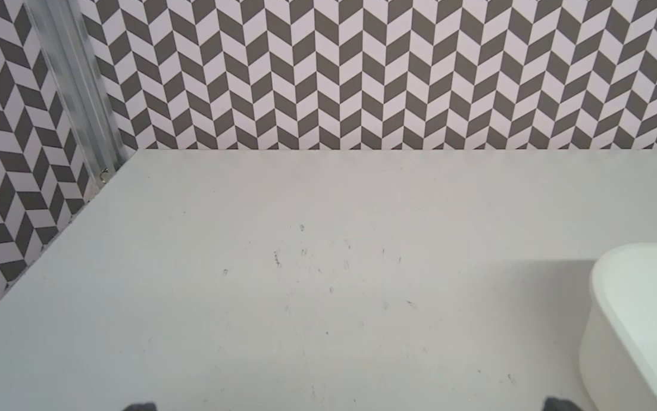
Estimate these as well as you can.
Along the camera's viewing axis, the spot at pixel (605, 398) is 222 millimeters out.
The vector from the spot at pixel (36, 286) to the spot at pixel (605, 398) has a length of 386 millimeters.
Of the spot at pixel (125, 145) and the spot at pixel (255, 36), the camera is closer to the spot at pixel (255, 36).
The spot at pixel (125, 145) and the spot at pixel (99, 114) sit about 49 millimeters from each other.
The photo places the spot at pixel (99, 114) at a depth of 462 millimeters.
